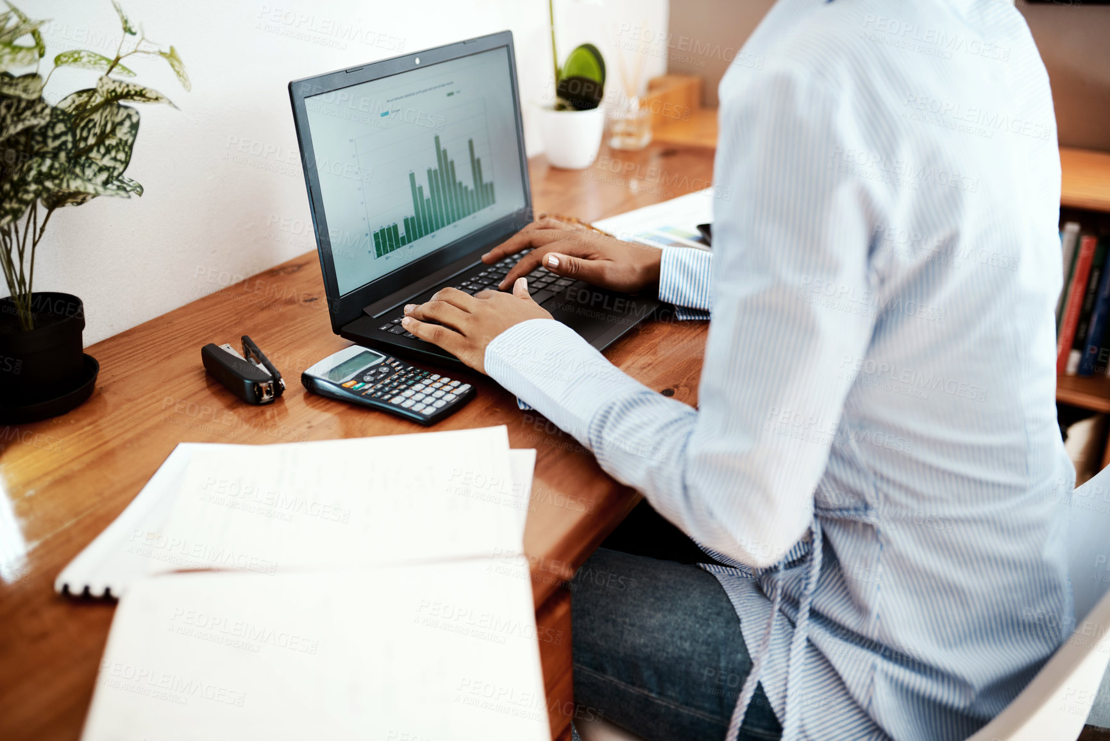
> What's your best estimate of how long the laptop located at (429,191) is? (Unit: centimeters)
35.2 cm
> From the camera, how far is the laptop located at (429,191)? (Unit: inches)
38.6 in
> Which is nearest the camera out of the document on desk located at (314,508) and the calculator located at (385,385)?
The document on desk
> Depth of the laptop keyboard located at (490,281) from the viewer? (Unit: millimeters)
975 mm
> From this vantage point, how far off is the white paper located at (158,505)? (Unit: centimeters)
69.9 cm
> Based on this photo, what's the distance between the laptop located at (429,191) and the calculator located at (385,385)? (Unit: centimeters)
25.4 cm
